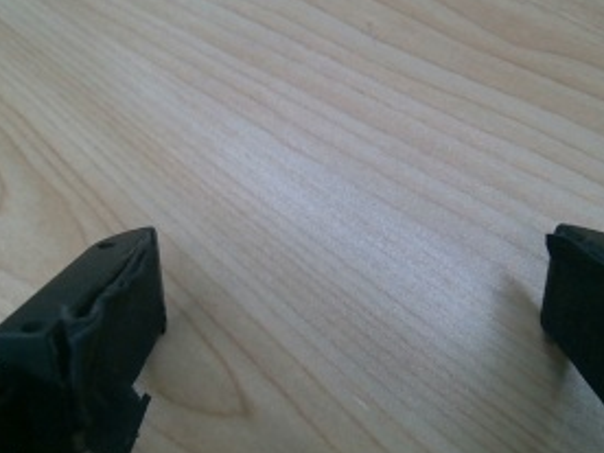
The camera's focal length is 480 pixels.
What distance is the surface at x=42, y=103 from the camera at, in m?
about 0.128 m
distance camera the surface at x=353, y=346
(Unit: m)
about 0.100 m
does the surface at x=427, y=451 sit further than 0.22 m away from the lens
no
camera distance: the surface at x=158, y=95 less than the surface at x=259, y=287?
no
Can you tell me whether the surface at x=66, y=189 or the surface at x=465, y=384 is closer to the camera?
the surface at x=465, y=384
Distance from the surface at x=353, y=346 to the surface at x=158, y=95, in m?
about 0.083 m
